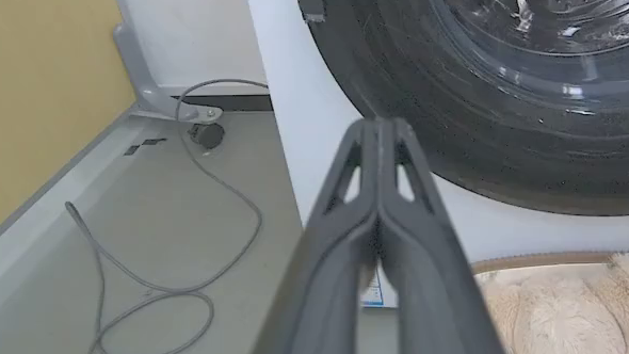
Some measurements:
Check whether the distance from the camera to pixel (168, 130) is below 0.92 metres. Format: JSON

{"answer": false}

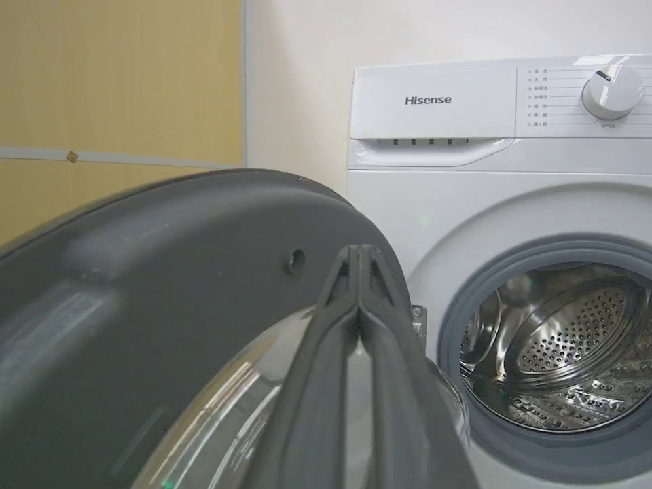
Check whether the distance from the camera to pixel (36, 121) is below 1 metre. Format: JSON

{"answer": true}

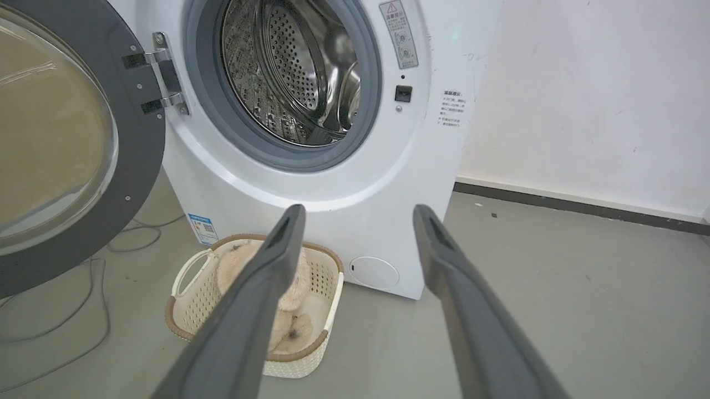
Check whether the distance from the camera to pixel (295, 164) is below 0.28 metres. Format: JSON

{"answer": false}

